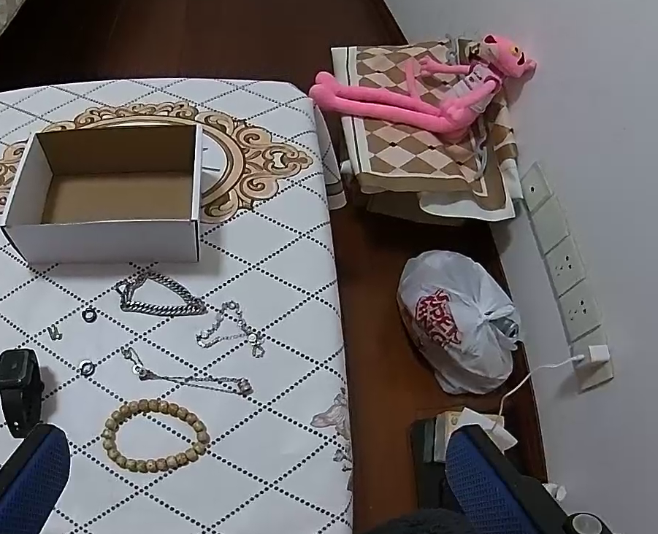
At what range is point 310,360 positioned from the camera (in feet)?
1.31

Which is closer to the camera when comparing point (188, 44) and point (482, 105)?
point (482, 105)

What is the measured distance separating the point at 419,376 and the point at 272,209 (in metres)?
0.56

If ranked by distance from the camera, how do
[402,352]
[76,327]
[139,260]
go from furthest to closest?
[402,352]
[139,260]
[76,327]

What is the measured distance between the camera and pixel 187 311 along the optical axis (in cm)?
39.3

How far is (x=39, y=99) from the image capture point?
0.49 metres

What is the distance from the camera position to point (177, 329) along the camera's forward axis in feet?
1.26

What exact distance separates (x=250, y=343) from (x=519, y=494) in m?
0.34

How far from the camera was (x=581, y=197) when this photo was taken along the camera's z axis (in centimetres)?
72.3

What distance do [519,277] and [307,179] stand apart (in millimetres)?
619

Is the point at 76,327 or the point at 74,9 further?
the point at 74,9

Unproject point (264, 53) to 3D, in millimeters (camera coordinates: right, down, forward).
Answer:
(-185, -695, 1336)

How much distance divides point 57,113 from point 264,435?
1.550 ft

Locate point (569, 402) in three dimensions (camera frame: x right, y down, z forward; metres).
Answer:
(0.464, 0.241, 0.739)

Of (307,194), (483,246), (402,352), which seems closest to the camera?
(307,194)

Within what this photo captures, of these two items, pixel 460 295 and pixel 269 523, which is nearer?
pixel 269 523

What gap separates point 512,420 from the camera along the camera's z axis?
33.82 inches

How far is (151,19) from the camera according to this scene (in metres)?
1.34

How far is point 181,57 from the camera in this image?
49.41 inches

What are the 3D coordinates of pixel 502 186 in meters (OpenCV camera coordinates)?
(0.367, -0.171, 0.890)

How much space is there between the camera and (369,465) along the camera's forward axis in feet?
2.58

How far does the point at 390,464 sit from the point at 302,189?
56.8cm

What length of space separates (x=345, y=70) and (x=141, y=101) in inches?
24.41
